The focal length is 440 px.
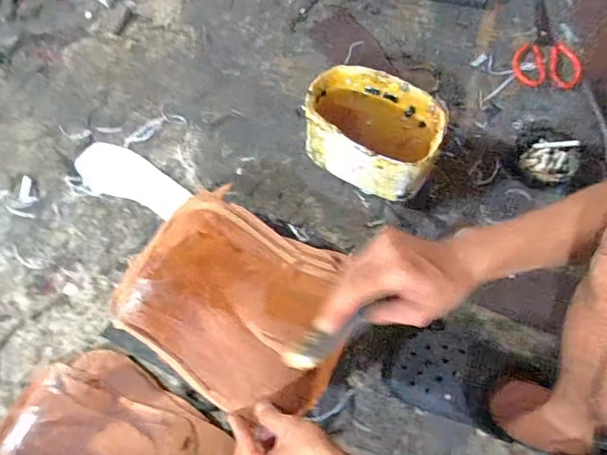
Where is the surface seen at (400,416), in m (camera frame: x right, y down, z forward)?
(0.130, 0.253, 0.588)

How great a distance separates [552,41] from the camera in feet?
2.586

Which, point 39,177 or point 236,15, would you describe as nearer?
point 39,177

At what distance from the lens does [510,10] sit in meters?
0.825

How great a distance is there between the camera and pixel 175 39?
83.6 centimetres

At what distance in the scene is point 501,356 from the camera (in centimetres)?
58.4

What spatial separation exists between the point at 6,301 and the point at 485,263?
0.669 meters

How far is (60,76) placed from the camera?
810 millimetres

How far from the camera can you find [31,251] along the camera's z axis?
0.684 metres

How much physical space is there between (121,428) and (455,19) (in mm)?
869

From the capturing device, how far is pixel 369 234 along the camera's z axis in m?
0.679

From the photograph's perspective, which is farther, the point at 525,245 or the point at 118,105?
the point at 118,105

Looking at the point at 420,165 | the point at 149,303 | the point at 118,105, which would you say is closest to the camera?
the point at 149,303

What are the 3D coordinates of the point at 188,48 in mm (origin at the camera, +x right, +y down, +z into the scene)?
(-217, -337, 826)

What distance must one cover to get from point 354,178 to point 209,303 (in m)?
0.293

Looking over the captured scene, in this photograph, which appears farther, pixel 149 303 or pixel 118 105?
pixel 118 105

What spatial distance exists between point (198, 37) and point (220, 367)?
62.7cm

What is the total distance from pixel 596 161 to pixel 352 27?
476 mm

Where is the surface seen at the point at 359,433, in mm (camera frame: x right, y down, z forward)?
(74, 272, 581)

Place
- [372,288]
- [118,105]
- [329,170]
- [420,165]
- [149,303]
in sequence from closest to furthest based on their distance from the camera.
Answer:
[372,288], [149,303], [420,165], [329,170], [118,105]

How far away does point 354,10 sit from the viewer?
84.3 cm

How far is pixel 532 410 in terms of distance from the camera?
48.0 centimetres

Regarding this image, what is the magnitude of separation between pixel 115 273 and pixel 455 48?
69.9 cm
